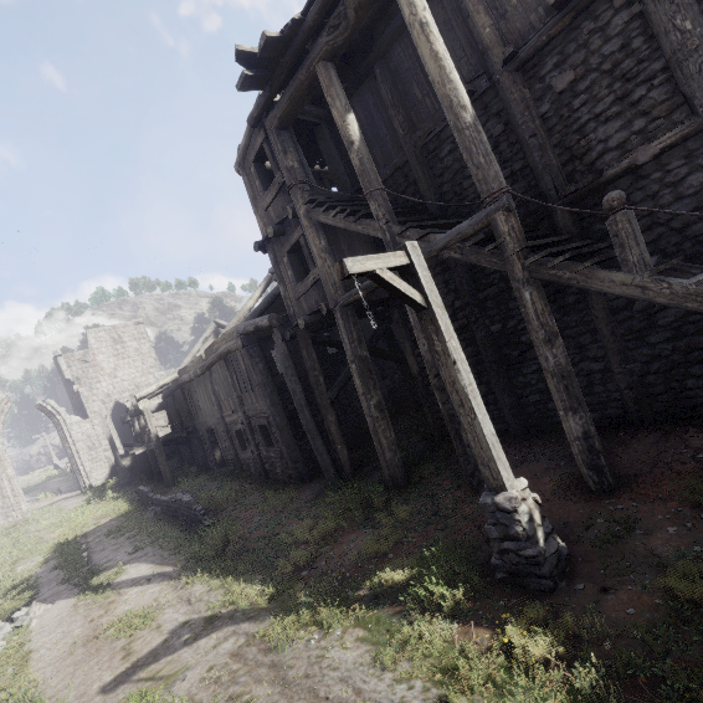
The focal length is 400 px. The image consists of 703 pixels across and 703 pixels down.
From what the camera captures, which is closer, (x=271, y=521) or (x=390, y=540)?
(x=390, y=540)

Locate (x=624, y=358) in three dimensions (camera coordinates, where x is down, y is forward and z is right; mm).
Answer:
(152, 7815, 5295)

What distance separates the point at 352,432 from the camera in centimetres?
1503

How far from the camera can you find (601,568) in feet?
16.4

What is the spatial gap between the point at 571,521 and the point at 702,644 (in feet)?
8.80

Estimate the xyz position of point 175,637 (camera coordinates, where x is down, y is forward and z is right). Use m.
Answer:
(4.98, 6.63, -3.05)

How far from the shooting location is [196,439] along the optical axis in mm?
21878

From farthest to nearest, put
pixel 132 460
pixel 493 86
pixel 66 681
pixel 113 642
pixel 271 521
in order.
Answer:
pixel 132 460 > pixel 271 521 > pixel 493 86 > pixel 113 642 > pixel 66 681

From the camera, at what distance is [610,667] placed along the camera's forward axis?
372cm

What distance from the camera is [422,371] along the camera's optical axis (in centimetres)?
1159

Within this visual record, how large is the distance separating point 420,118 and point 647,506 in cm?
928

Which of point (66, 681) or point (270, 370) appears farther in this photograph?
point (270, 370)

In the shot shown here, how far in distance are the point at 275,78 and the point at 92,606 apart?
520 inches

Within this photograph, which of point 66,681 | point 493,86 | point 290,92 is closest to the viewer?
point 66,681

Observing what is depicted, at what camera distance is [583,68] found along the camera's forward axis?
744 centimetres

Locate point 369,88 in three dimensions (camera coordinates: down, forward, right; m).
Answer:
(-6.84, 10.73, 0.46)

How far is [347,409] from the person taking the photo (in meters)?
15.2

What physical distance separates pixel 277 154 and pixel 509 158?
571 centimetres

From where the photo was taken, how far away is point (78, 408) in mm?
30194

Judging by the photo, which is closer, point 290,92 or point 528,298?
point 528,298

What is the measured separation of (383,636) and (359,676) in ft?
2.27

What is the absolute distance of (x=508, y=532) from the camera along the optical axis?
516 centimetres

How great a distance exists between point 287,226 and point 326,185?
3.70 metres
